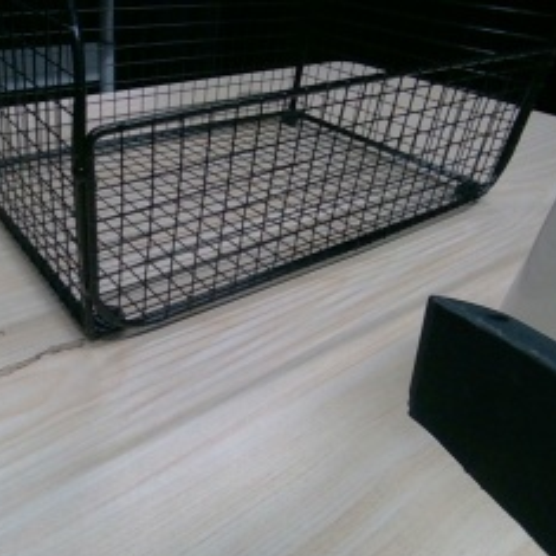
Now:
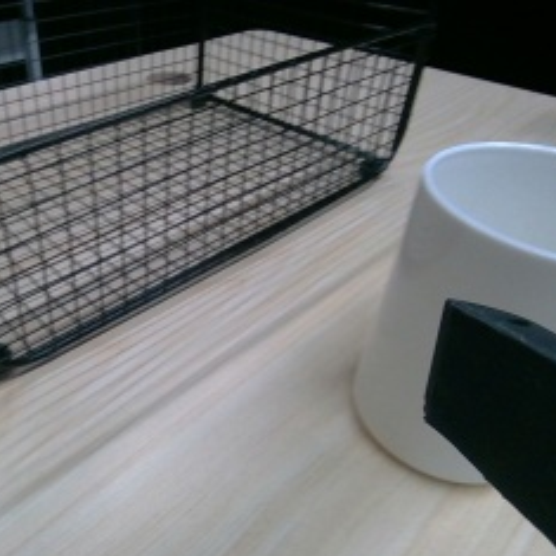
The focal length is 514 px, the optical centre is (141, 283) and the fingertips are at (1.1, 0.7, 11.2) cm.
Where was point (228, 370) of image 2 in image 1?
[334, 355]
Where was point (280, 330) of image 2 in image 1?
[384, 326]
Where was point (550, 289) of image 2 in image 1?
out of view
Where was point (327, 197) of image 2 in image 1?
[425, 213]
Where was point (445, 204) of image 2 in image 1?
out of view
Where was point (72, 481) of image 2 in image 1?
[185, 434]
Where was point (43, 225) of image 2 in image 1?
[157, 198]
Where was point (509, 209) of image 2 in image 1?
out of view
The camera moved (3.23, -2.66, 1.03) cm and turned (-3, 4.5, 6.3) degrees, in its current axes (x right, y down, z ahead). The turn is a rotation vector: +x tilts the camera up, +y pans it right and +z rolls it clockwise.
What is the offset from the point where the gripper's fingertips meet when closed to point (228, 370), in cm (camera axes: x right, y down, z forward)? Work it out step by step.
Match in image 1: (334, 355)
Lens distortion: small
Without the rotation = (334, 355) rotated by (3, -4.5, -6.3) degrees = (293, 308)
Shift in x = 293 - 228 = 65 px
Pixels from centre = 293 - 141 = 152 px
Depth = (focal length * move right - pixels from centre * move ahead) / shift = (514 * 3.23 - 152 * 1.03) / 65 = (1660.22 - 156.56) / 65 = 1503.66 / 65 = 23.1 cm
Right of the camera = (x - centre x) * depth / focal length = (228 - 141) * 23.1 / 514 = 3.9 cm
Down from the camera = (y - centre y) * depth / focal length = (370 - 283) * 23.1 / 514 = 3.9 cm
Offset = (right, down, depth) - fingertips = (3.9, 3.9, 23.1) - (1.1, 0.7, 11.2) = (2.8, 3.2, 11.9) cm
Would closing now pinch that exact spot? no
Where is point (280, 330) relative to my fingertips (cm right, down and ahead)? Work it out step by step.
Match in image 1: (384, 326)
Lens distortion: small
Without the rotation = (384, 326) rotated by (3, -4.5, -6.3) degrees = (338, 274)
Shift in x = 338 - 280 = 58 px
Pixels from centre = 338 - 141 = 197 px
Depth = (focal length * move right - pixels from centre * move ahead) / shift = (514 * 3.23 - 197 * 1.03) / 58 = (1660.22 - 202.91) / 58 = 1457.31 / 58 = 25.1 cm
Right of the camera = (x - centre x) * depth / focal length = (280 - 141) * 25.1 / 514 = 6.8 cm
Down from the camera = (y - centre y) * depth / focal length = (330 - 283) * 25.1 / 514 = 2.3 cm
Offset = (right, down, depth) - fingertips = (6.8, 2.3, 25.1) - (1.1, 0.7, 11.2) = (5.7, 1.6, 13.9) cm
Would closing now pinch that exact spot? no
